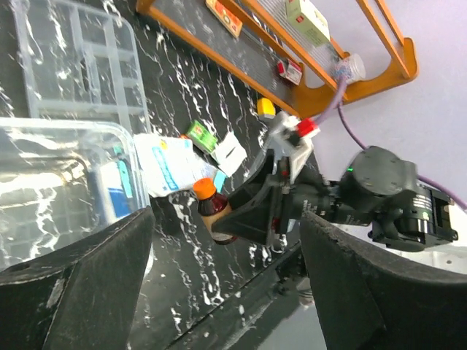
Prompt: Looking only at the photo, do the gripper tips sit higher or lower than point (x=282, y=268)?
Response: Higher.

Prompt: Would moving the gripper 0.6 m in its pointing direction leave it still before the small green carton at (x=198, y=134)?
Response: No.

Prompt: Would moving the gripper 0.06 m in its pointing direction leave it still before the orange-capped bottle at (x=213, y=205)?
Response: Yes.

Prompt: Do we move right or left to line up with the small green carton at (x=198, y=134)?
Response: Left.

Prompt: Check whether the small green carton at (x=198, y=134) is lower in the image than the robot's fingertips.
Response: No.

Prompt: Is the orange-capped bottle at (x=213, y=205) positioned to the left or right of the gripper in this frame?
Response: Left.

